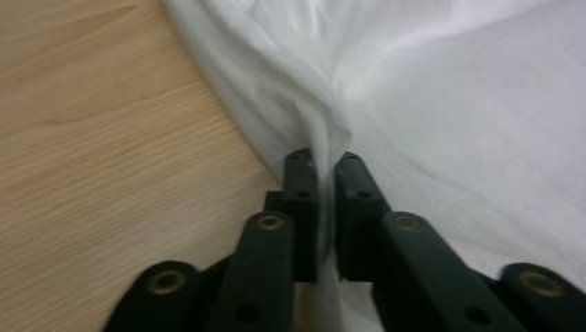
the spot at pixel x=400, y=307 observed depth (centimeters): 6
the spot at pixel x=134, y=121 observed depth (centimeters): 13
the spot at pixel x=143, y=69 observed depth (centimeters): 14
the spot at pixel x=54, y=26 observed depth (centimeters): 15
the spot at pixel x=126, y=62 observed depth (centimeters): 14
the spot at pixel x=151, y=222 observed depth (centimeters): 11
